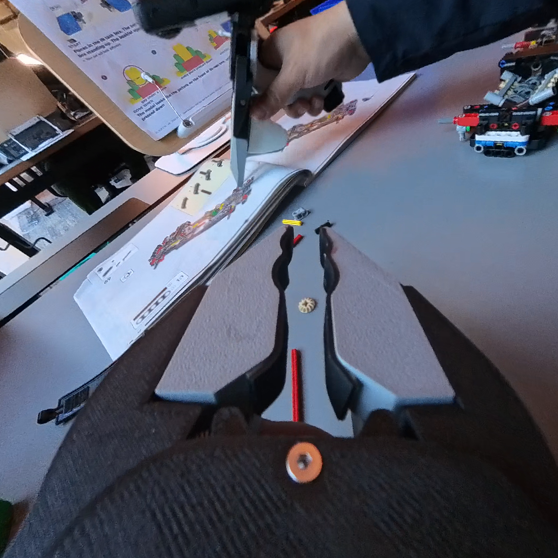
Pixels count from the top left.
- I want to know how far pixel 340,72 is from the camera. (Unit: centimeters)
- Maybe 28.4 cm.
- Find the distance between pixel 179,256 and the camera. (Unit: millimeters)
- Maybe 326 mm.
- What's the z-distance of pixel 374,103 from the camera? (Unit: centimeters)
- Roughly 38.8 cm.
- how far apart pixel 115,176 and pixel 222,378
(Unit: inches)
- It's about 100.2 in.
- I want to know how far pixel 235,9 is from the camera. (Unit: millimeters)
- Maybe 245 mm.
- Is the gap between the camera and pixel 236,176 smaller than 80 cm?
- Yep
